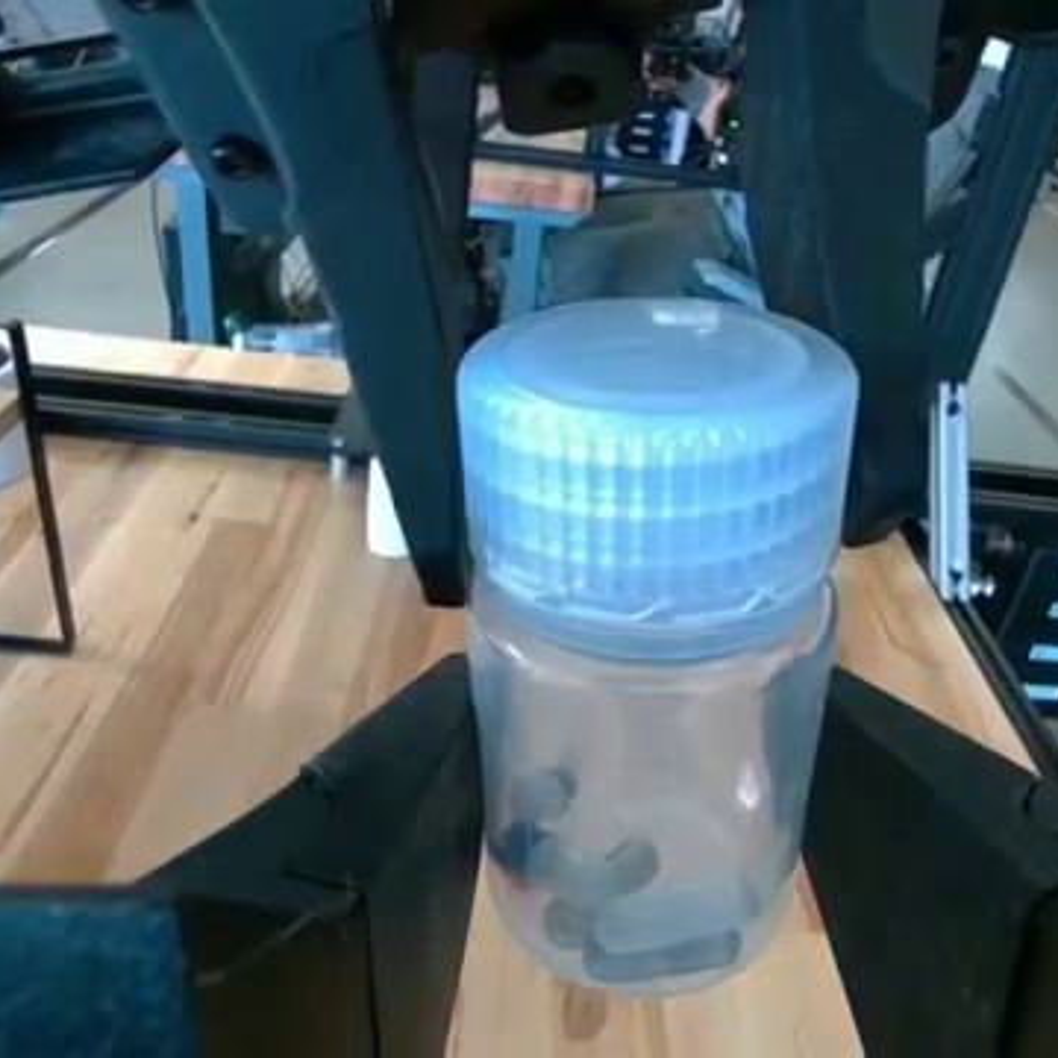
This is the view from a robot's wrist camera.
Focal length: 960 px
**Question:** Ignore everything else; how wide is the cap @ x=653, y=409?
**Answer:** about 3.2 cm

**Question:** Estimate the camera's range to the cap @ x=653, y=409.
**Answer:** about 7.5 cm

